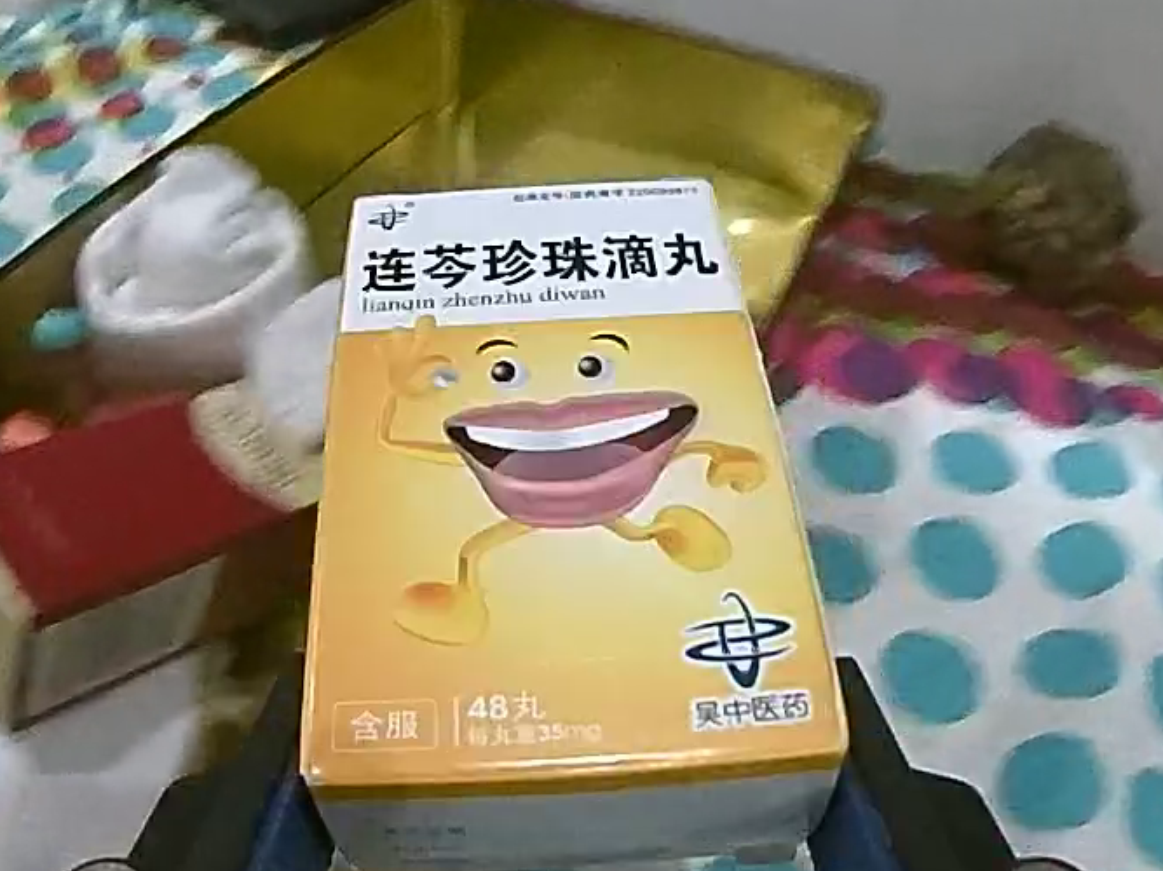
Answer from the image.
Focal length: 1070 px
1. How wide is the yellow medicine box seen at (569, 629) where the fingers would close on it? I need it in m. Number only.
0.050
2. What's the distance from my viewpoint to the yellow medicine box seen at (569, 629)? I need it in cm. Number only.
10.2
